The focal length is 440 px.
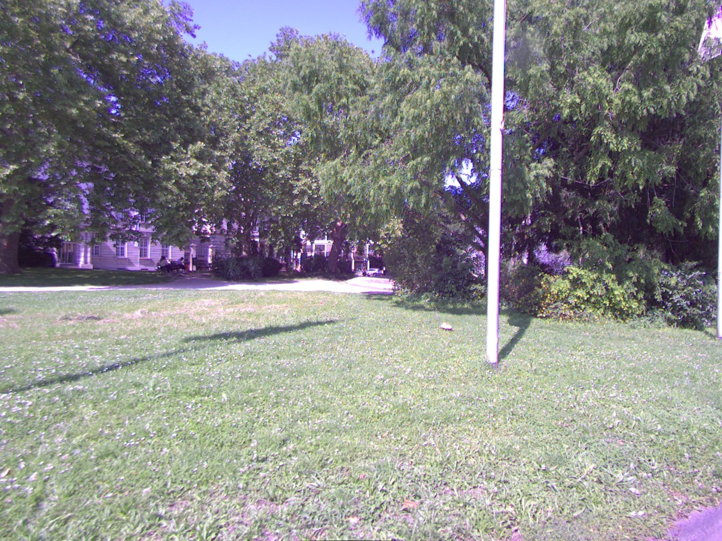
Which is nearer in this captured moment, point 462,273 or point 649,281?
point 649,281

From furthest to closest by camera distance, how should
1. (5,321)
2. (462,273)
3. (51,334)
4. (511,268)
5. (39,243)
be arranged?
(39,243), (462,273), (511,268), (5,321), (51,334)

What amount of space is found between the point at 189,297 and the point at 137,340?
7.47 m

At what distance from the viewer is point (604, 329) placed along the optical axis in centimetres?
1000

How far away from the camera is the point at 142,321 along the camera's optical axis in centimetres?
762

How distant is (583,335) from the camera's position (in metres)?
8.97

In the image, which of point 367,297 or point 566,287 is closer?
point 566,287

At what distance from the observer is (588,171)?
9621 mm

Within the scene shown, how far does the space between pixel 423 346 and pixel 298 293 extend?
1027 centimetres

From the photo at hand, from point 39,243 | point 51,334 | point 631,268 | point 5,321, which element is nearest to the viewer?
point 51,334

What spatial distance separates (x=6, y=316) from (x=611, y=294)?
1275 centimetres

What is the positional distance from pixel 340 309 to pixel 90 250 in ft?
186

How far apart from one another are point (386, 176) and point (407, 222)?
3175cm

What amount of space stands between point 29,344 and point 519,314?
34.0 ft

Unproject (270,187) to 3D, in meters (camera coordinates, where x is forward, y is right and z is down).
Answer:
(40.25, -8.22, -7.26)

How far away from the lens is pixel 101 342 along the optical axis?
5.83 meters

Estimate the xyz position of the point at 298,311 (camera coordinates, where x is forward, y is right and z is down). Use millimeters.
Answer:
(10818, -1521, 958)

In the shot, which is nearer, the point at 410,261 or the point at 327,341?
the point at 327,341

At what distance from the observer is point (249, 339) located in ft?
21.6

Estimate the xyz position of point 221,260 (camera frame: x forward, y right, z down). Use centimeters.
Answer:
(2904, -919, -63)

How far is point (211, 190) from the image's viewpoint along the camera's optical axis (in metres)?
22.9

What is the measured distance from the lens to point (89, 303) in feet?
33.7

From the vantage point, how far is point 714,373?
598cm
